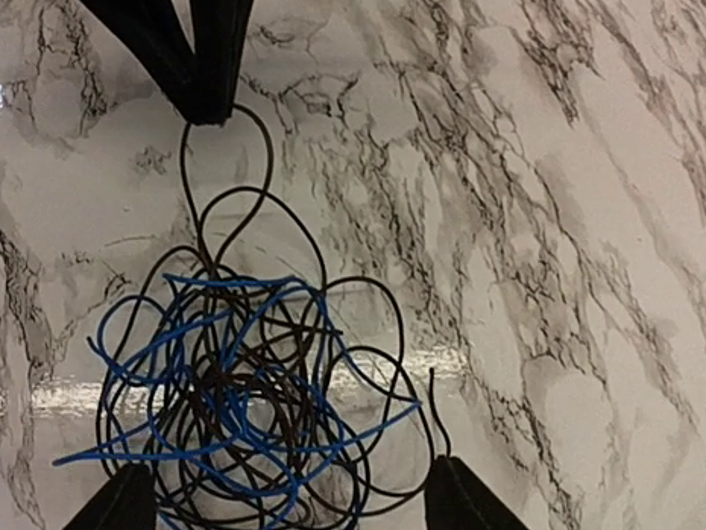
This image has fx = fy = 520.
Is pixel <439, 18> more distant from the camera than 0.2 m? yes
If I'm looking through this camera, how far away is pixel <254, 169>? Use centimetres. 23.5 cm
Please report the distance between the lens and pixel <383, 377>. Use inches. 8.9 in
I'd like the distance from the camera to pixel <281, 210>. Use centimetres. 23.3 cm
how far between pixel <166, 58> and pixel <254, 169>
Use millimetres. 83 mm
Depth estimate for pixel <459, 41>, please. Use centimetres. 28.5 cm
